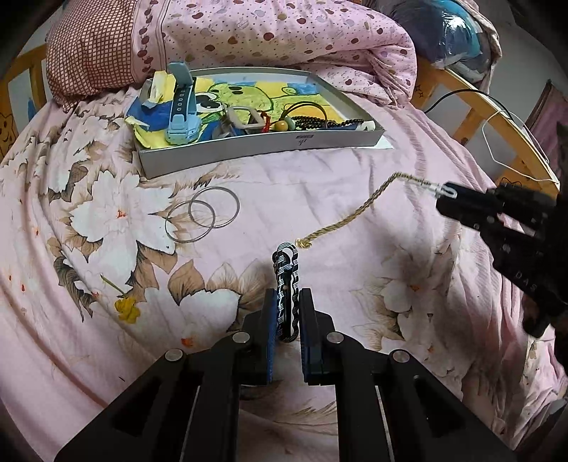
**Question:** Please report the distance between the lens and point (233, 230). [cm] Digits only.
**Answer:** 17.3

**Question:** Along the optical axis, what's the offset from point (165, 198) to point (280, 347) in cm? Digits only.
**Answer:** -4.9

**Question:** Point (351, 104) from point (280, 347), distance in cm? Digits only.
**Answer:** 40.6

